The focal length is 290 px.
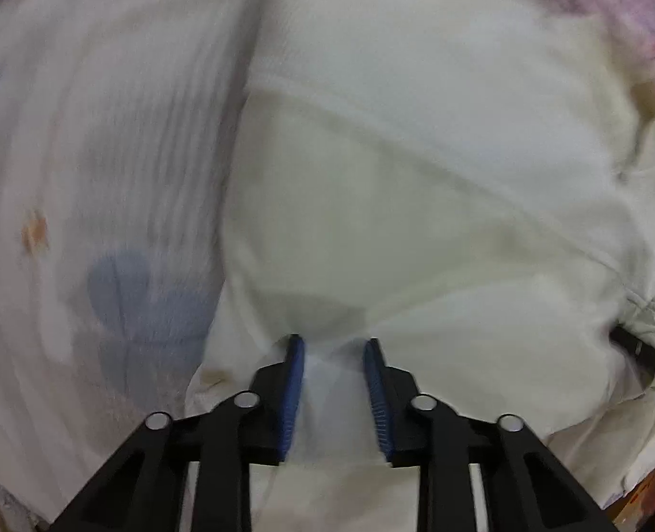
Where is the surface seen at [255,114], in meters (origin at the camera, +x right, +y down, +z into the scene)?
(-0.033, -0.070, 0.117)

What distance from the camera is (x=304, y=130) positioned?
0.386 feet

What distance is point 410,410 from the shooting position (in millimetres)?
74

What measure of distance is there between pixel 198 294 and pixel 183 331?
0.068ft

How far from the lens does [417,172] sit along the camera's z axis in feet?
0.403

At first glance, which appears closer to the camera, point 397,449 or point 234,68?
point 397,449

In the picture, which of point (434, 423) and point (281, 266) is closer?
point (434, 423)

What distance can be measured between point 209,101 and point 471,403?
209mm

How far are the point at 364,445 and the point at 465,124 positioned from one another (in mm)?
172

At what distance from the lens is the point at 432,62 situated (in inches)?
4.67

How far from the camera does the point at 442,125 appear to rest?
0.122 meters

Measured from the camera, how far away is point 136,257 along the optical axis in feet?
0.410

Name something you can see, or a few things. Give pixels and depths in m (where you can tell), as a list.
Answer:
- large cream-white garment (428, 181): 0.123 m
- pale sheet (68, 157)

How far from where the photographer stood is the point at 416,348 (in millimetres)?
128

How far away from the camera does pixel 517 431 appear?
58 millimetres

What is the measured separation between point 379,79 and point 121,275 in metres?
0.166

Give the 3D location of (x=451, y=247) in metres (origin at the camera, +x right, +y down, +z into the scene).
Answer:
(0.058, -0.009, 0.127)
